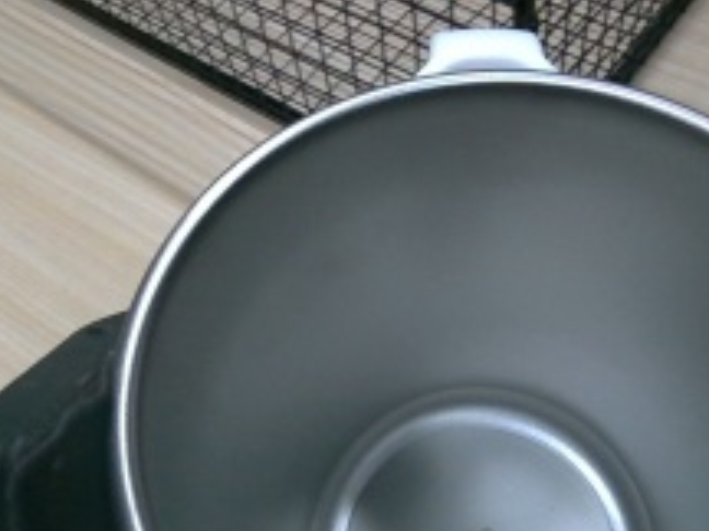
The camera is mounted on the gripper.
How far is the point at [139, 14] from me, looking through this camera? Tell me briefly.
34.3 cm or so.
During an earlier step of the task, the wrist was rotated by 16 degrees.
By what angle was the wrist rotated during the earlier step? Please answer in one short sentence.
The wrist was rotated by 16 degrees.
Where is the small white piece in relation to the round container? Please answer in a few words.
Next to its rim
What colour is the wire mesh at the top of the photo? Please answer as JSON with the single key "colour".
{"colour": "black"}
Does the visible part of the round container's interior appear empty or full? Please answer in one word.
Empty
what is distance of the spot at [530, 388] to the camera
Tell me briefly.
Somewhere near 10.6 cm.
